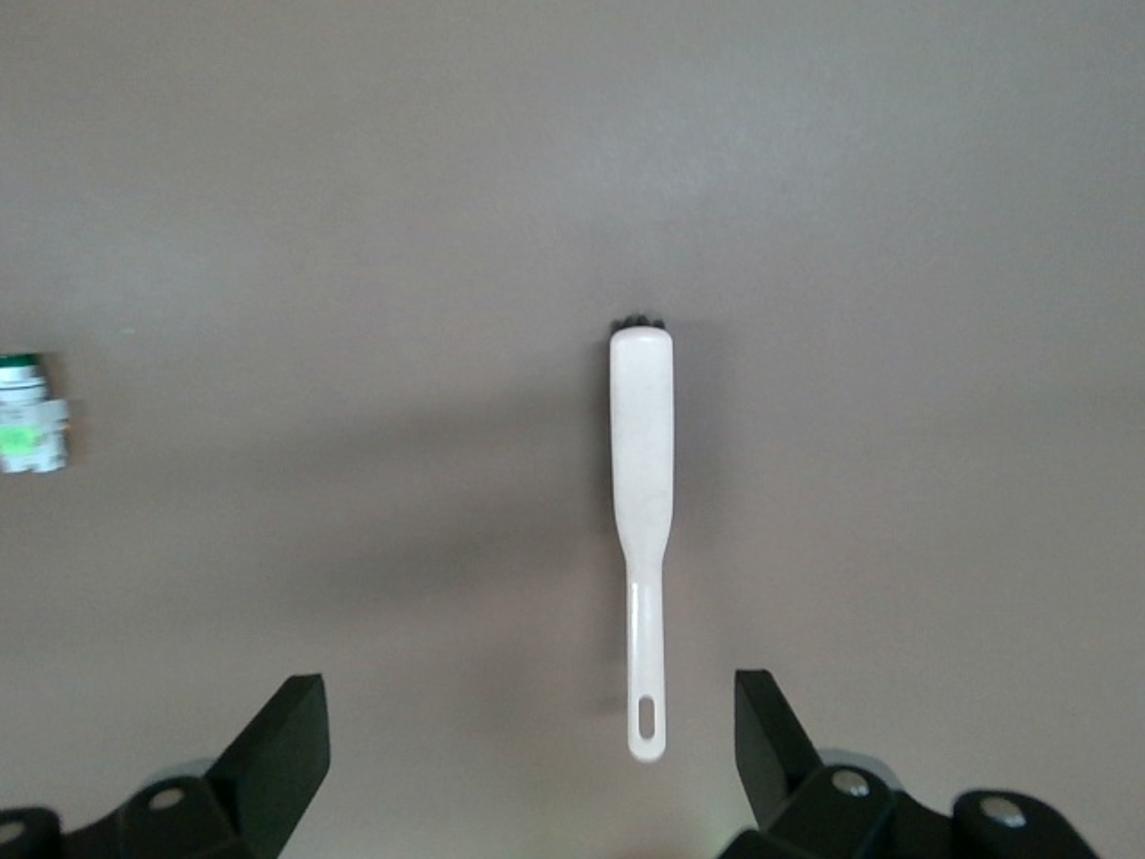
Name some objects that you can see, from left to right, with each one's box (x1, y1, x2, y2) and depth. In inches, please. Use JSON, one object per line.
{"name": "white bottle", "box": [0, 354, 68, 472], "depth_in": 18.9}
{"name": "white brush", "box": [610, 317, 674, 762], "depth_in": 16.7}

